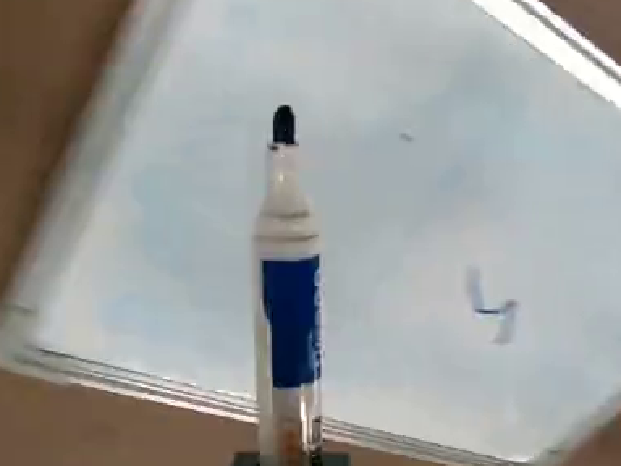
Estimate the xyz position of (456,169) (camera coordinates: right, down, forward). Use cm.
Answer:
(7.6, -3.3, 32.8)

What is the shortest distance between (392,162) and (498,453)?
303 millimetres

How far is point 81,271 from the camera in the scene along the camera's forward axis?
0.322 metres

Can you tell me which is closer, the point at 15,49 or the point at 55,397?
the point at 15,49

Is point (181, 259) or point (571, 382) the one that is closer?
point (181, 259)

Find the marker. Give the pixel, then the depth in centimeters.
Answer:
[288,306], 12.5 centimeters

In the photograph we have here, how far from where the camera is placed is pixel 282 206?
0.407 ft

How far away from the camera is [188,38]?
0.879ft

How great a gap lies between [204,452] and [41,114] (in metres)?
0.259

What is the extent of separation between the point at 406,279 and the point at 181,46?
0.180 m

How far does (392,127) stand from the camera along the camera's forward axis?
30.8 centimetres

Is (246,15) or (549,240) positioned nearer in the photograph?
(246,15)

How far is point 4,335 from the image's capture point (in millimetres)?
344

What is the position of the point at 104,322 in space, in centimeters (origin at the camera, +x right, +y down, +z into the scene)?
(-11.3, 4.9, 34.3)

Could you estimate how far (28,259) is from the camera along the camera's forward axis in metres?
0.322

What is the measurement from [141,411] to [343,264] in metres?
0.168

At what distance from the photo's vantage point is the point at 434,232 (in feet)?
1.148

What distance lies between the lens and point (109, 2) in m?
0.262
